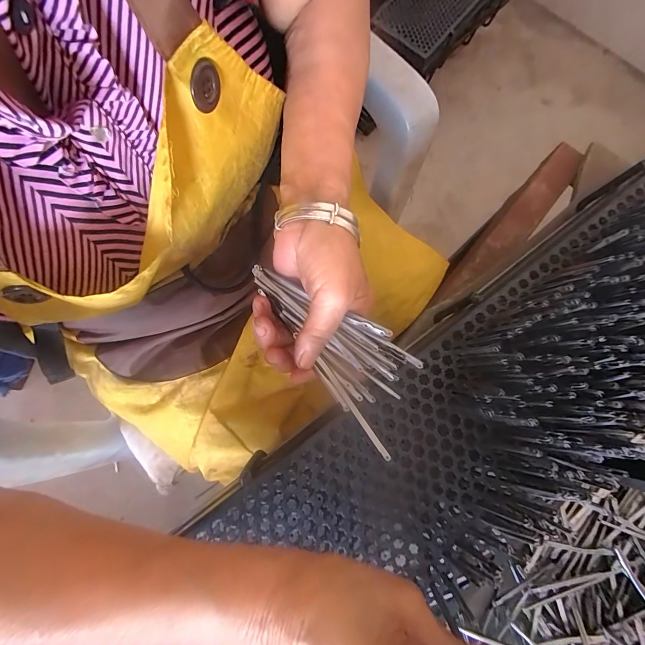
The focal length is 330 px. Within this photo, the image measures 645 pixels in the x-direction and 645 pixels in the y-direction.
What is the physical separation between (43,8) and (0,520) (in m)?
0.246

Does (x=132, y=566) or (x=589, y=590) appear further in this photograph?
(x=589, y=590)

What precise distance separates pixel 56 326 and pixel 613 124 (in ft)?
4.617

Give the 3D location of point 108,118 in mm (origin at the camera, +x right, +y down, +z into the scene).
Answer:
(-127, -121, 195)

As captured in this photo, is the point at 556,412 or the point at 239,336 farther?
the point at 239,336

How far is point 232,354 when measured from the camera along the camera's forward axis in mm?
339

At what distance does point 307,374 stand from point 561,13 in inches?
64.54

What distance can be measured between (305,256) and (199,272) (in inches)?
5.28

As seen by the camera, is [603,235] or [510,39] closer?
[603,235]

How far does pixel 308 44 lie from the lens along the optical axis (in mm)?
243

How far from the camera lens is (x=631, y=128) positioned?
3.240 ft

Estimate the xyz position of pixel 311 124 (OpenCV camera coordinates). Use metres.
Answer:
(-0.008, -0.140, 0.237)

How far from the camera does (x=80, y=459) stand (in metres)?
0.342

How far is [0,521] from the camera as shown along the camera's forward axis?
169mm

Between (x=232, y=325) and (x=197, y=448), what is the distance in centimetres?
12.8

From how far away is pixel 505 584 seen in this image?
30.1 centimetres

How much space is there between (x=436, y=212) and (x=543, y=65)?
592mm

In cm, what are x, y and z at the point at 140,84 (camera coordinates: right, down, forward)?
(-10.6, -13.7, 19.1)

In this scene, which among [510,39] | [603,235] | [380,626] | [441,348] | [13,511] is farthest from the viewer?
[510,39]

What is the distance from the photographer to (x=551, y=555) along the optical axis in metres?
0.294

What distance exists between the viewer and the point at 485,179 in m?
0.979

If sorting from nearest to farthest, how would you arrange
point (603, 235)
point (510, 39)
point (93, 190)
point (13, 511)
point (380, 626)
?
point (380, 626) → point (13, 511) → point (93, 190) → point (603, 235) → point (510, 39)

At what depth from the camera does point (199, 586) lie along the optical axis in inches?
6.12
